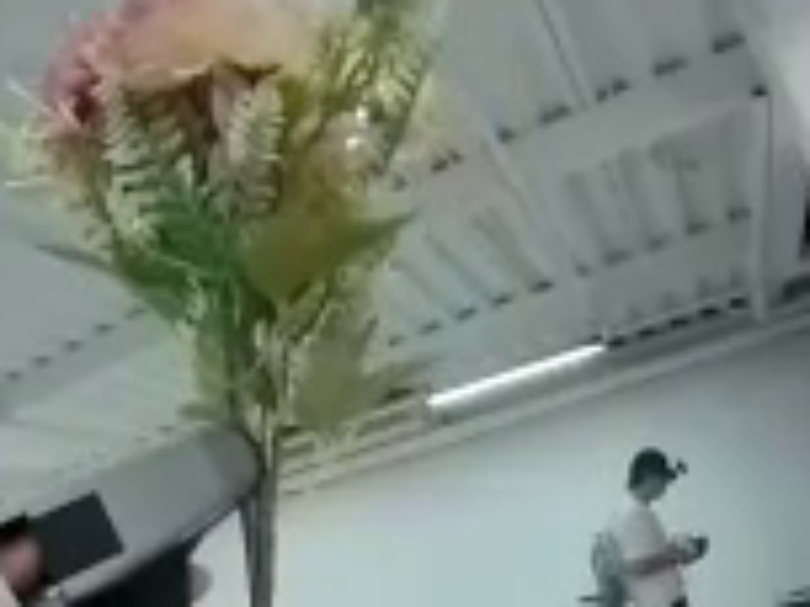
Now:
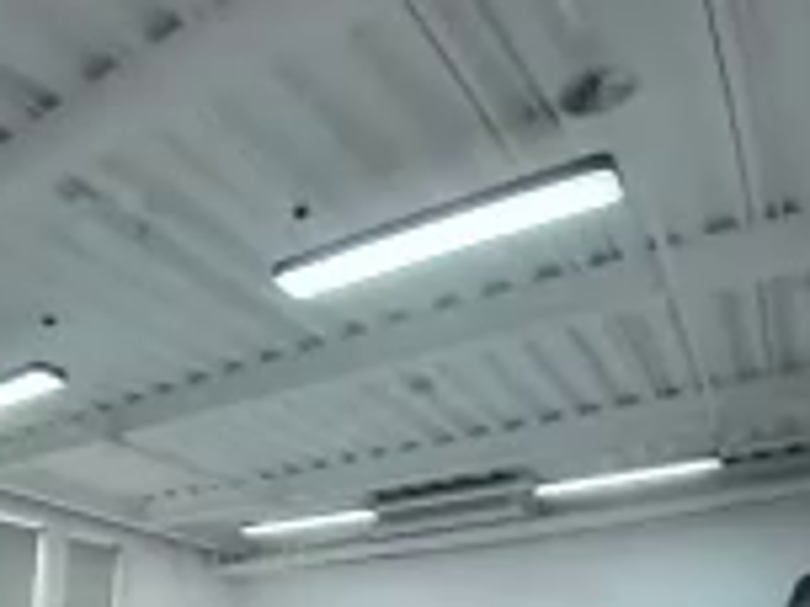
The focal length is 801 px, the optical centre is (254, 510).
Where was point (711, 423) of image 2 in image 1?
[587, 309]
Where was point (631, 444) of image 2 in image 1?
[513, 342]
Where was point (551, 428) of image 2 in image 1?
[431, 339]
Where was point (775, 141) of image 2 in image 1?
[589, 21]
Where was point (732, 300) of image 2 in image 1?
[581, 185]
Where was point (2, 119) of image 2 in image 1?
out of view
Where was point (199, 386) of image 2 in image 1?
[75, 353]
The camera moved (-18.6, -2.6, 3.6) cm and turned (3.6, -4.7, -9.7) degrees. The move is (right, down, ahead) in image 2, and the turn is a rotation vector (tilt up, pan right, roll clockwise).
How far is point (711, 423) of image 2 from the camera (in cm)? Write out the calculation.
Same point in image 1: (587, 309)
Lens distortion: too large to triangulate
Depth ≈ 428.0 cm
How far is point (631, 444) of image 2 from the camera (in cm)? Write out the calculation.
Same point in image 1: (513, 342)
Lens distortion: too large to triangulate
Depth ≈ 442.8 cm
